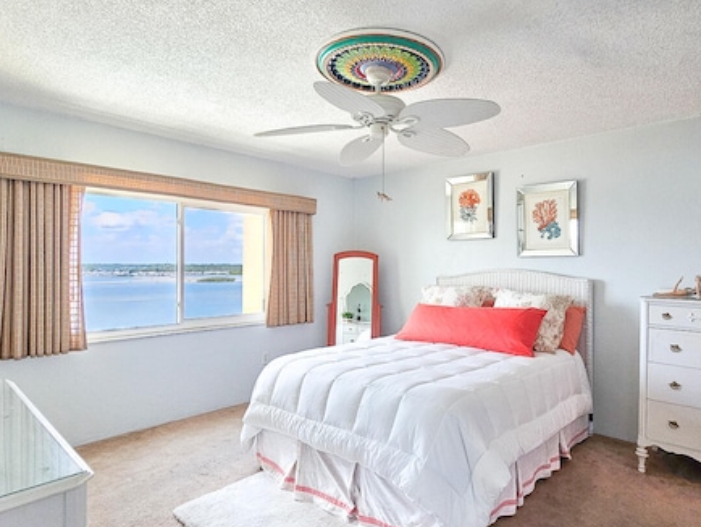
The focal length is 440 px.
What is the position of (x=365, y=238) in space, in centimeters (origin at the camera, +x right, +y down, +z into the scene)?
(21, -29, 515)

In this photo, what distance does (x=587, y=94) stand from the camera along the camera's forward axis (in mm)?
2590

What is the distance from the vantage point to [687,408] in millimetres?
2453

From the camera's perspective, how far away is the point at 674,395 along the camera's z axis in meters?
2.51

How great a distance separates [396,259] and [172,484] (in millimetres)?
2922

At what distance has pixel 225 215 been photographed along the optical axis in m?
4.40

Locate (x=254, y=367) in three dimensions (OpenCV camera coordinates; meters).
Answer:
(-0.90, 1.01, 4.40)

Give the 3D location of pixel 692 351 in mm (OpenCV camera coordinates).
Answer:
(2034, 523, 2441)

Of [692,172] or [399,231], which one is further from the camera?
[399,231]

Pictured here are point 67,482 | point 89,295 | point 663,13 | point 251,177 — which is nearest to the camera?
point 67,482

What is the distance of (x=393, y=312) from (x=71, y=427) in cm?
292

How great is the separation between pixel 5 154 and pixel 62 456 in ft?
8.73

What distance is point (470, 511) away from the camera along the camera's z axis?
1839mm

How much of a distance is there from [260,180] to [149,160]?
1016 mm

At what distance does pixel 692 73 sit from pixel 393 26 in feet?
5.51

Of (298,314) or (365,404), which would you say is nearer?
(365,404)

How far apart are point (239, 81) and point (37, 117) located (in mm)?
1612

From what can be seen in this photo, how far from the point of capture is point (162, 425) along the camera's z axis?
12.3 ft

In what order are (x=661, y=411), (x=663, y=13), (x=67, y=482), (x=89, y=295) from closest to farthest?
(x=67, y=482), (x=663, y=13), (x=661, y=411), (x=89, y=295)

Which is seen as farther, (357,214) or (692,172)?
(357,214)

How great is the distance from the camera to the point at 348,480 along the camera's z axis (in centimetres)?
227

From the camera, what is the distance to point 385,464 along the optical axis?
6.62 feet

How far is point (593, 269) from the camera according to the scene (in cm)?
336
